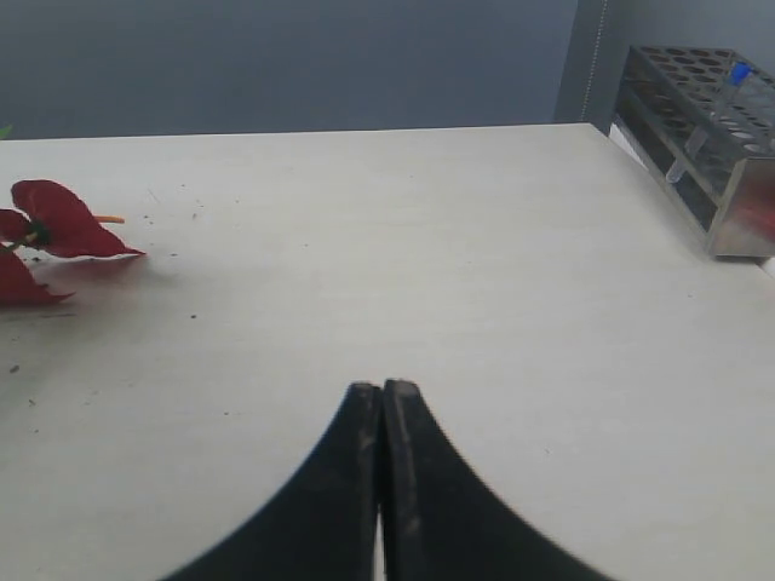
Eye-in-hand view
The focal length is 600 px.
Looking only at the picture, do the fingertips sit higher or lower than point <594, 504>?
higher
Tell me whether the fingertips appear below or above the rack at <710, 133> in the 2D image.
below
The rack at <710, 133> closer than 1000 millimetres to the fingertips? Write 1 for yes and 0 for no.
1
